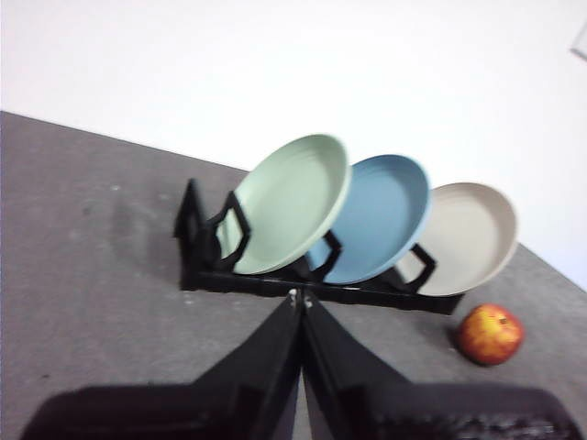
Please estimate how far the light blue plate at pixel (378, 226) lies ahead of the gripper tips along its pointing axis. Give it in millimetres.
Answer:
385
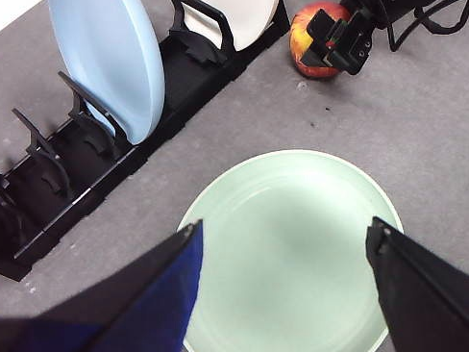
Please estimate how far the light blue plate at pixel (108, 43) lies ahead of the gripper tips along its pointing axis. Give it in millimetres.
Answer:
353
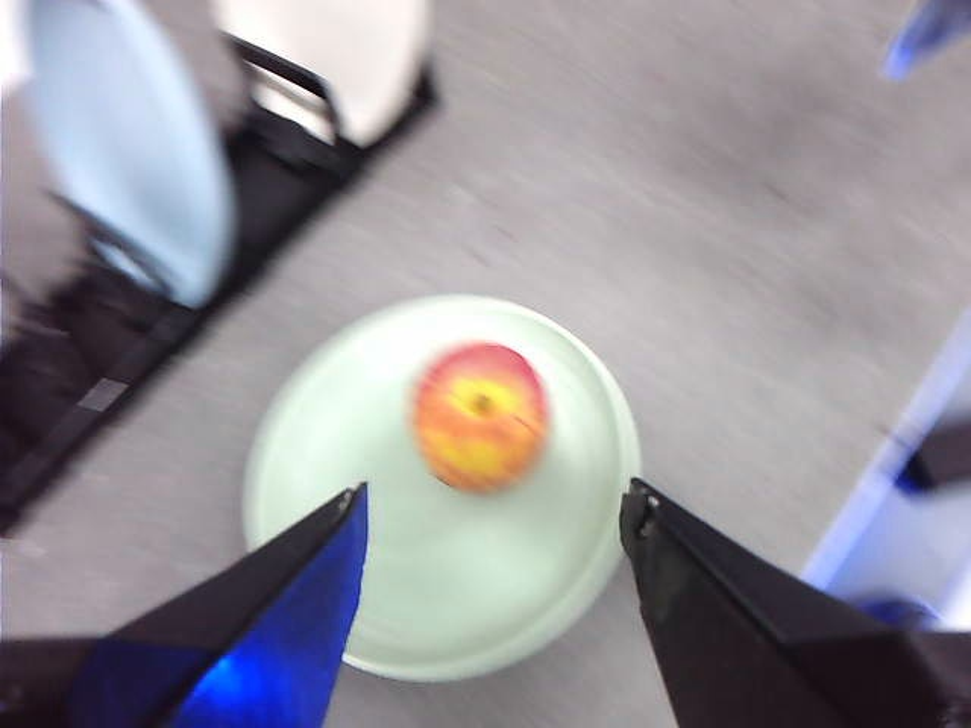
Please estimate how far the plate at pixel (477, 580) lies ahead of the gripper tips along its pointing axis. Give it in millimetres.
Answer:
171
